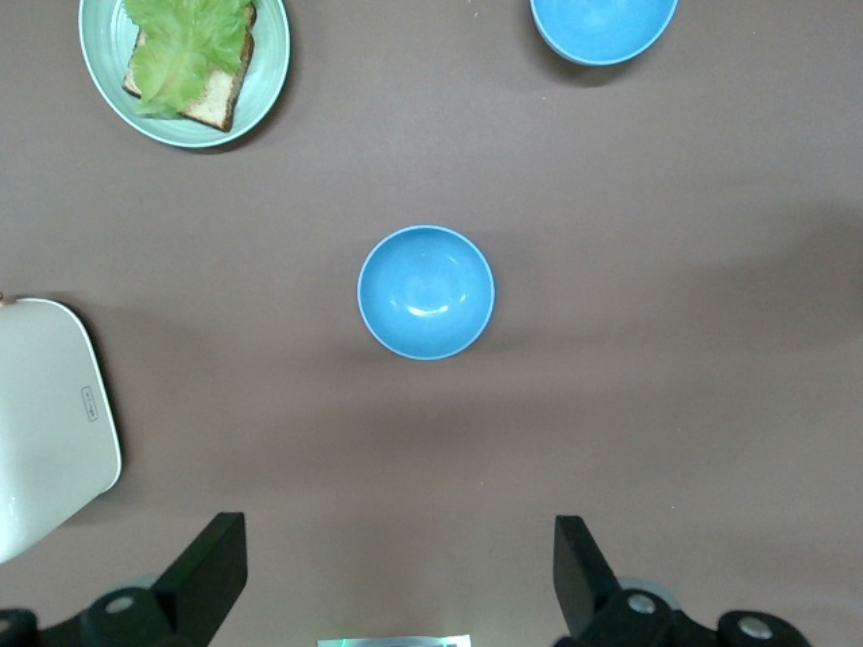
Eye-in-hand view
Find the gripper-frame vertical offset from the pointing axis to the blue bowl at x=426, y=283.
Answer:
up: 76 mm
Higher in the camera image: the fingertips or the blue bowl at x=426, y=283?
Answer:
the blue bowl at x=426, y=283
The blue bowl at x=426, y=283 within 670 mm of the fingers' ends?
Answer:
yes
